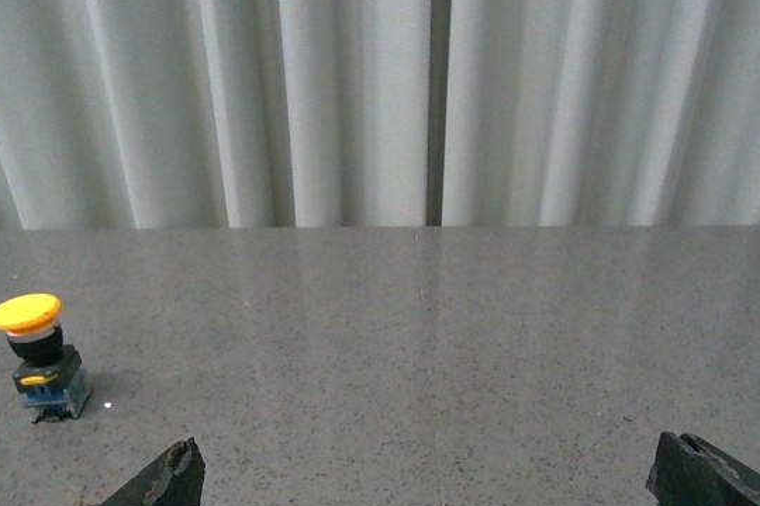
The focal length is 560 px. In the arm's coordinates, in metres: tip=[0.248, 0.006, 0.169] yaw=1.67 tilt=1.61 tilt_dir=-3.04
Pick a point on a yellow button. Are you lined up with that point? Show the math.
Yellow button: pixel (30, 314)
Going straight down, the gripper lands: below the image
Offset right in the image ≈ -0.211 m
Offset up in the image ≈ 0.216 m
Image right, in the arm's axes = (cos(yaw), sin(yaw)) = (cos(1.67), sin(1.67)) = (-0.099, 0.995)
Image up, in the arm's axes = (-sin(yaw), cos(yaw)) = (-0.995, -0.099)
Move = offset right * image right + offset up * image up = -0.211 * (-0.099, 0.995) + 0.216 * (-0.995, -0.099) = (-0.194, -0.231) m
Goal = tip + move = (0.248, 0.006) + (-0.194, -0.231) = (0.054, -0.225) m
Distance to move = sqrt((-0.194)^2 + (-0.231)^2) = 0.302 m
Lined up (within 0.02 m)? 0.302 >= 0.02, so no
